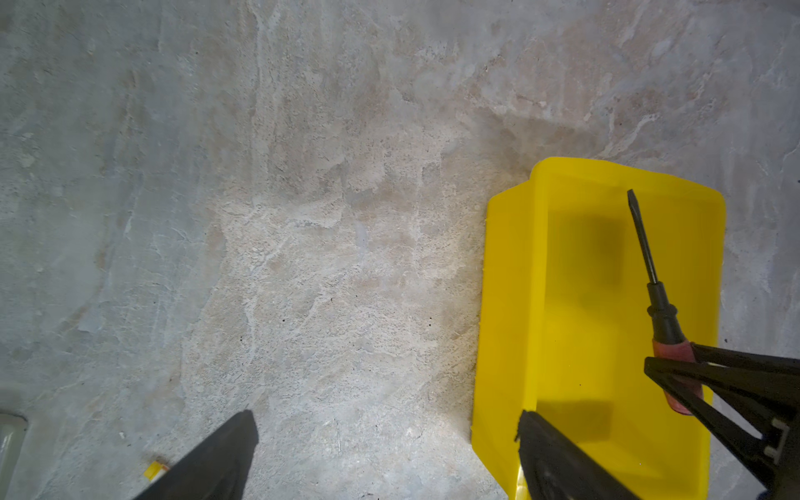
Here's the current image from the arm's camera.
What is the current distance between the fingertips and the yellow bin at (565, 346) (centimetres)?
approx. 25.6 centimeters
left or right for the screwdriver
right
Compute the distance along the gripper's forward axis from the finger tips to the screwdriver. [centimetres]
approx. 8.8 centimeters
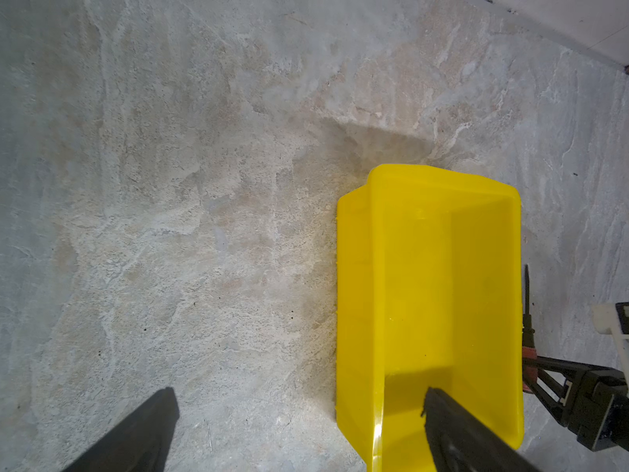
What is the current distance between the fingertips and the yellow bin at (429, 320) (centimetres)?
approx. 26.8 centimeters
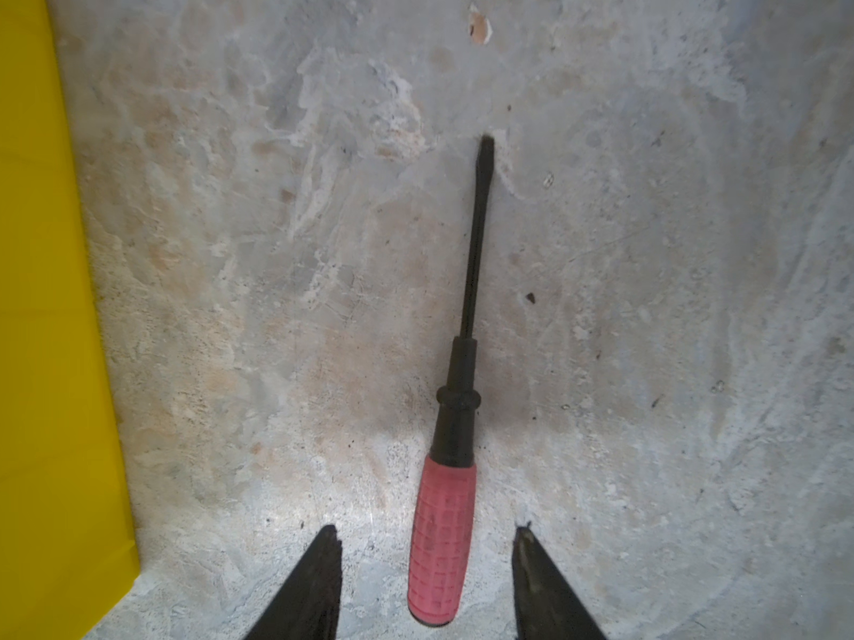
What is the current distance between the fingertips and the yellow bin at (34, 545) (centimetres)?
approx. 12.2 centimeters
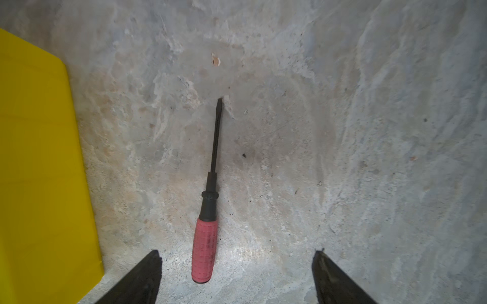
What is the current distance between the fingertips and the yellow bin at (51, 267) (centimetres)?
approx. 15.1 centimeters
